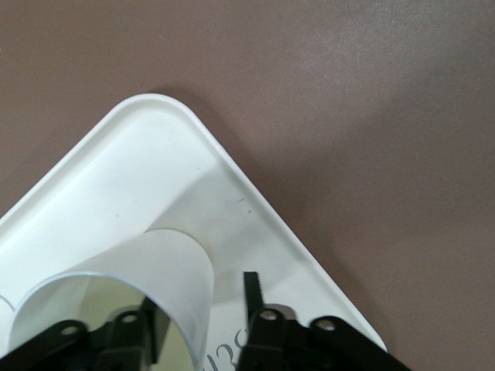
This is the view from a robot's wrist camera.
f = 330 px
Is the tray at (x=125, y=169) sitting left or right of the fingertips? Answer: Relative to my fingers, the tray at (x=125, y=169) is on my left.
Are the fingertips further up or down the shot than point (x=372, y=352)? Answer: In the shot, the fingertips appear further up.
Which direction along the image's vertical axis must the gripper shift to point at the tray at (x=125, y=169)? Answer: In my own camera frame, to point at the tray at (x=125, y=169) I have to go up.
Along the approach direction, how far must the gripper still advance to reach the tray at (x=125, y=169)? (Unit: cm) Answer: Depth-wise, along the approach, the tray at (x=125, y=169) lies in front of the fingers by 3.7 centimetres.
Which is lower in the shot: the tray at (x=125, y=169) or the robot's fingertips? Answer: The robot's fingertips are lower in the shot.
